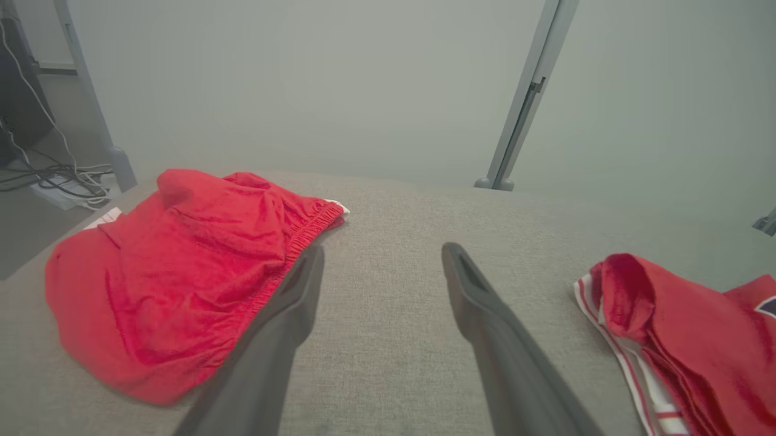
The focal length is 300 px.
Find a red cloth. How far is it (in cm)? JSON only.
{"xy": [162, 279], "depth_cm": 21.5}
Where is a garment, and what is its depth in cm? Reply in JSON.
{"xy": [688, 333], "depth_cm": 19.9}
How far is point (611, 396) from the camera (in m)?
0.195
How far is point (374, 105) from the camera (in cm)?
70.2
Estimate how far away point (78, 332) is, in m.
0.179
